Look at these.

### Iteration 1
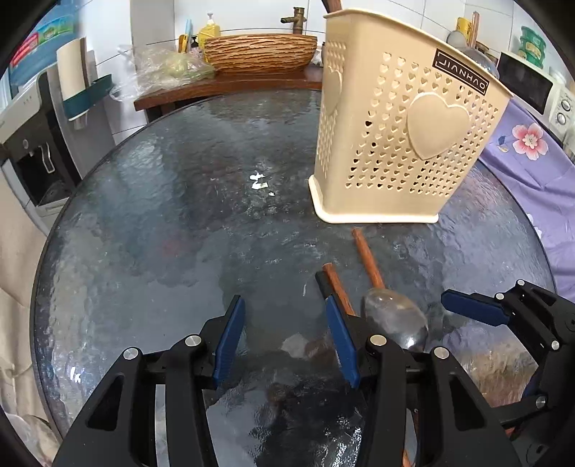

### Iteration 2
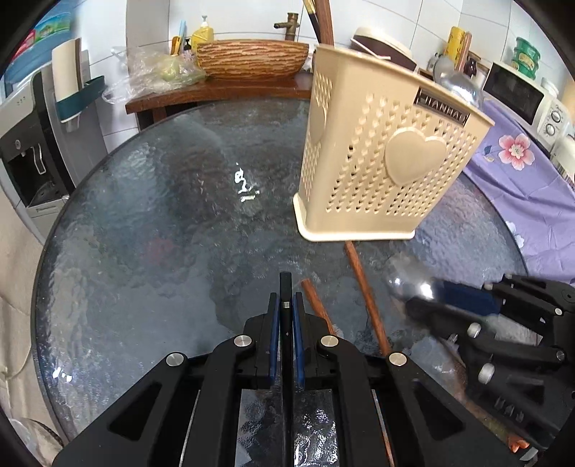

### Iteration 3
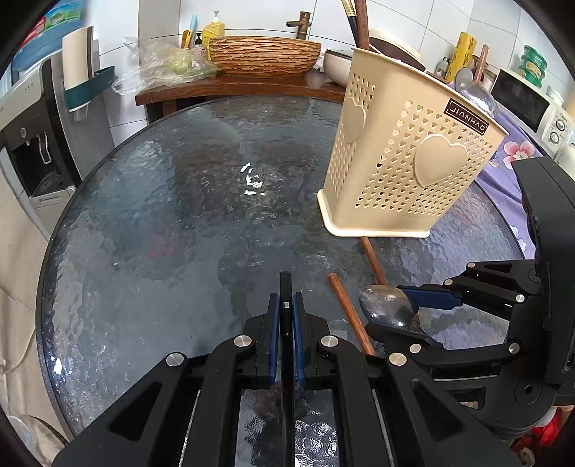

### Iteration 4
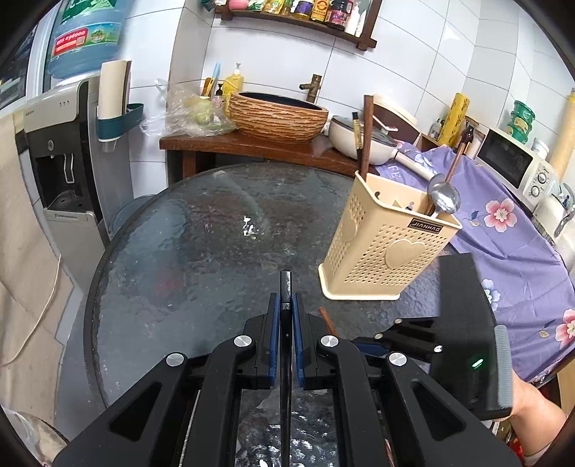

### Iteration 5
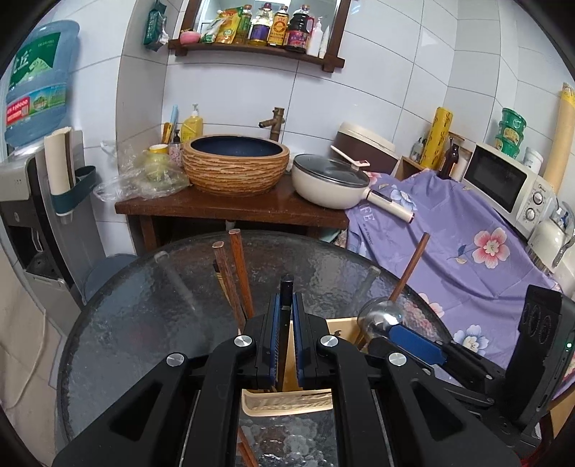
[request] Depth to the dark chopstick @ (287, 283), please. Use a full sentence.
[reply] The camera's distance to the dark chopstick @ (287, 283) comes out to 4.9 inches.
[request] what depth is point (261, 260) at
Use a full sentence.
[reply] From the lens, point (261, 260) is about 19.2 inches away.
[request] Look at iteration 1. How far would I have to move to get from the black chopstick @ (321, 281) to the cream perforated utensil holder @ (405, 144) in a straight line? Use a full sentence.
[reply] The direct distance between the black chopstick @ (321, 281) and the cream perforated utensil holder @ (405, 144) works out to 4.3 inches.
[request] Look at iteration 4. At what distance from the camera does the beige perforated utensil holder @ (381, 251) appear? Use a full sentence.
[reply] The picture puts the beige perforated utensil holder @ (381, 251) at a depth of 9.0 inches.
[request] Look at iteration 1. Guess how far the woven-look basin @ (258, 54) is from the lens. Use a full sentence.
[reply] The range from the camera to the woven-look basin @ (258, 54) is 17.7 inches.
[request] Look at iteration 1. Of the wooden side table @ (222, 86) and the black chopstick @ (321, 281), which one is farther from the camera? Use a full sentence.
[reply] From the camera's viewpoint, the farther of the black chopstick @ (321, 281) and the wooden side table @ (222, 86) is the wooden side table.
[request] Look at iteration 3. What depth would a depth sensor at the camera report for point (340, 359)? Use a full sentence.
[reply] From where the picture was taken, point (340, 359) is about 2.6 inches away.
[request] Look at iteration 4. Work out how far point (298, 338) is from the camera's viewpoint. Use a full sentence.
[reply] Measured from the camera, point (298, 338) is 3.2 inches away.
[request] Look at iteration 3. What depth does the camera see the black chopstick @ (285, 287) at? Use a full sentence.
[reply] Along the camera's viewing axis, the black chopstick @ (285, 287) is 5.0 inches out.
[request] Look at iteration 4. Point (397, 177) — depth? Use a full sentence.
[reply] From the lens, point (397, 177) is about 30.1 inches away.
